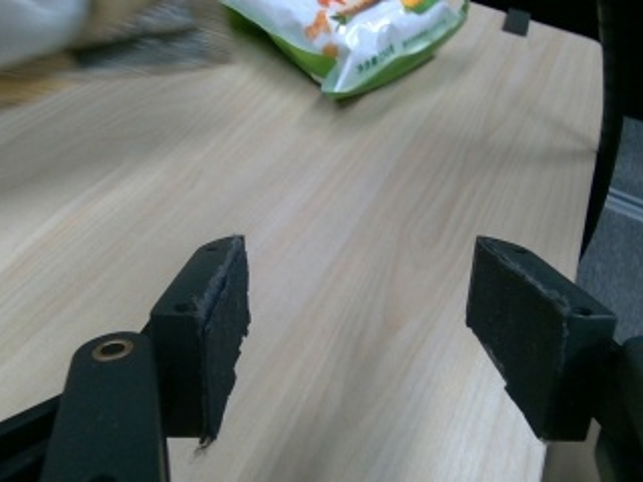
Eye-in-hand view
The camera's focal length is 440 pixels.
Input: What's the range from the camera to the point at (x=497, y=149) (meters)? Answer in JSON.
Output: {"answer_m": 0.267}
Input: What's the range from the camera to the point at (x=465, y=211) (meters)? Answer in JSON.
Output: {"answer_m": 0.230}
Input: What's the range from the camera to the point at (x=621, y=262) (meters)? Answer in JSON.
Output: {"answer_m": 1.066}
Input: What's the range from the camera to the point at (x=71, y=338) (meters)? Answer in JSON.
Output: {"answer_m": 0.168}
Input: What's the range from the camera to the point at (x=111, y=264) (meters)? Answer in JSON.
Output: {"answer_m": 0.190}
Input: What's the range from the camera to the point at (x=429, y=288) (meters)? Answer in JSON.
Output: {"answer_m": 0.198}
